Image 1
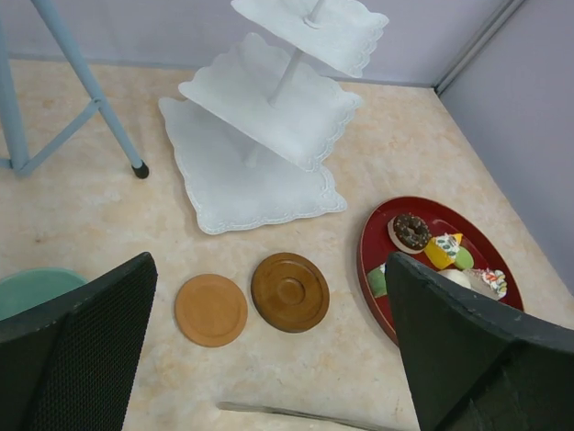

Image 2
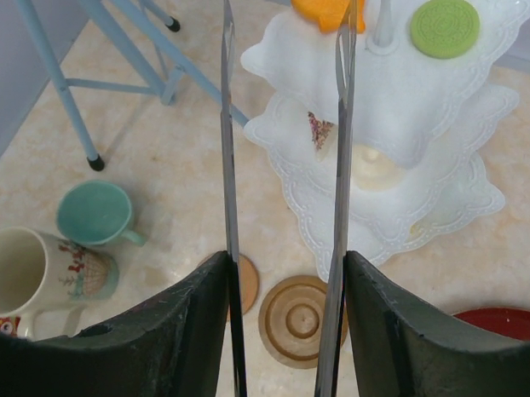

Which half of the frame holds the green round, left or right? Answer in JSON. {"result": "right"}
